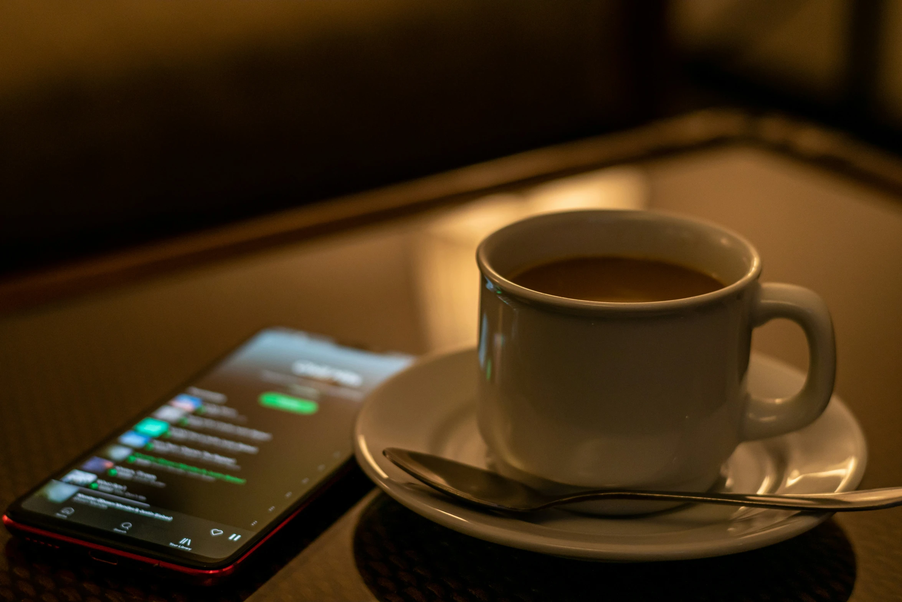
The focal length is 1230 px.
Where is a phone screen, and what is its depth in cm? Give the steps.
Position in the image: (223, 450)
Edges: (67, 529), (408, 355)
Apparent size = sqrt((408 - 67)**2 + (529 - 355)**2) = 383 px
Physical size ~ 12.0 cm
Depth = focal length * physical size / apparent size = 1230 * 12.0 / 383 = 38.5 cm
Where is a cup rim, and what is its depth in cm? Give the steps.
Position in the image: (617, 306)
Edges: (479, 268), (760, 268)
Apparent size = 760 - 479 = 281 px
Physical size ~ 7.6 cm
Depth = focal length * physical size / apparent size = 1230 * 7.6 / 281 = 33.3 cm
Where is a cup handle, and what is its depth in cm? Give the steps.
Position in the image: (818, 362)
Edges: (786, 432), (802, 288)
Apparent size = sqrt((802 - 786)**2 + (432 - 288)**2) = 145 px
Physical size ~ 4.2 cm
Depth = focal length * physical size / apparent size = 1230 * 4.2 / 145 = 35.6 cm
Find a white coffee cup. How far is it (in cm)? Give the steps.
Position in the image: (633, 359)
Edges: (479, 362), (833, 354)
Apparent size = sqrt((833 - 479)**2 + (362 - 354)**2) = 354 px
Physical size ~ 10.0 cm
Depth = focal length * physical size / apparent size = 1230 * 10.0 / 354 = 34.7 cm
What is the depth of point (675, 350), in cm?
33.4
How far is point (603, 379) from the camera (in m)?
0.336
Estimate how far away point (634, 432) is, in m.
0.340
